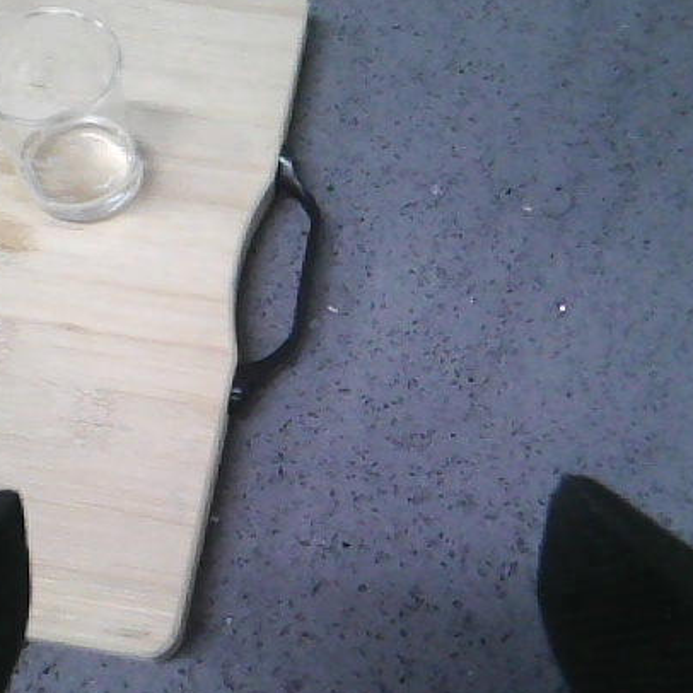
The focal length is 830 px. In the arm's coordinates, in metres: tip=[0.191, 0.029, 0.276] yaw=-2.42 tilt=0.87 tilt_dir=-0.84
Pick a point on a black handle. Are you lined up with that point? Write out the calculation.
Black handle: pixel (285, 284)
Where the gripper would land, going straight down: (306, 676)
Offset right in the picture ≈ -0.004 m
Offset up in the picture ≈ 0.139 m
Picture right, in the arm's axes = (cos(yaw), sin(yaw)) = (cos(-2.42), sin(-2.42)) = (-0.751, -0.661)
Picture up, in the arm's axes = (-sin(yaw), cos(yaw)) = (0.661, -0.751)
Move = offset right × picture right + offset up × picture up = -0.004 × (-0.751, -0.661) + 0.139 × (0.661, -0.751) = (0.095, -0.102) m
New position = tip + move = (0.191, 0.029) + (0.095, -0.102) = (0.286, -0.073) m
Length of the move = √(0.095² + (-0.102)²) = 0.139 m
Lined up (within 0.02 m)? 0.139 ≥ 0.02, so no
